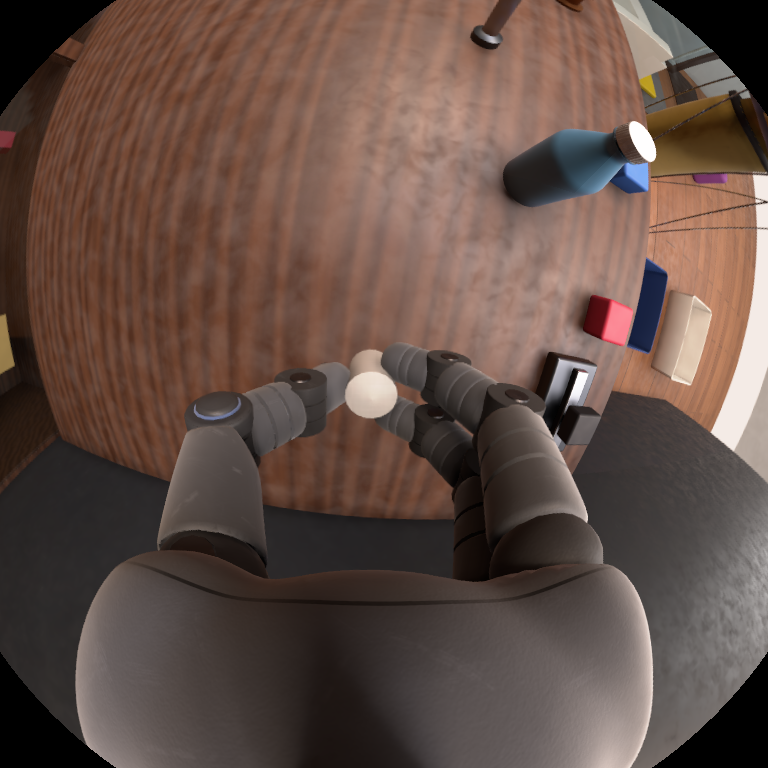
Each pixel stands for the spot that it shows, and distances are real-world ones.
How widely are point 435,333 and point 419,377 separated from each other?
0.232 m

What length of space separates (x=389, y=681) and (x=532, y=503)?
0.045 m

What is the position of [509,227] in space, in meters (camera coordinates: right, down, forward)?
(0.157, -0.196, 0.292)

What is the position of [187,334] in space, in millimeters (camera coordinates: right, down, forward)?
(-279, -70, 330)

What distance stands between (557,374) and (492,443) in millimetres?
342

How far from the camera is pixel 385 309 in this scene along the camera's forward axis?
13.10 inches

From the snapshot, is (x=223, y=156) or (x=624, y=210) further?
(x=624, y=210)

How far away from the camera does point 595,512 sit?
0.503 metres

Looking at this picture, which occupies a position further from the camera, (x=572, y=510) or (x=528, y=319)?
(x=528, y=319)

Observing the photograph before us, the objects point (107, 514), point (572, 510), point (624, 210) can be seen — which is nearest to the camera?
point (572, 510)

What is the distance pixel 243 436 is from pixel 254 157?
352 mm

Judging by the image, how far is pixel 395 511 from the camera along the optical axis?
18.75 inches

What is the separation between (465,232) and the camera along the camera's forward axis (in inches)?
11.65

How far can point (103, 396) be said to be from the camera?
0.360m

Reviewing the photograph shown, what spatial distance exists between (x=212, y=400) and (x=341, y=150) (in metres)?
0.323

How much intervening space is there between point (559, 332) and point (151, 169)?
648 millimetres

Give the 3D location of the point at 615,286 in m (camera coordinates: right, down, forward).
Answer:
(0.364, -0.153, 0.320)

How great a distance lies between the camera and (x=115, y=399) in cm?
36.4

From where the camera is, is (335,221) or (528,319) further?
(528,319)

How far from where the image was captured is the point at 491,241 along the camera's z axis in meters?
0.300

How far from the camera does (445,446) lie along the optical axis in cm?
12.0

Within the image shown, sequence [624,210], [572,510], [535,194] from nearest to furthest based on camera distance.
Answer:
[572,510], [535,194], [624,210]

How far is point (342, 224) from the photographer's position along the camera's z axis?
0.947ft
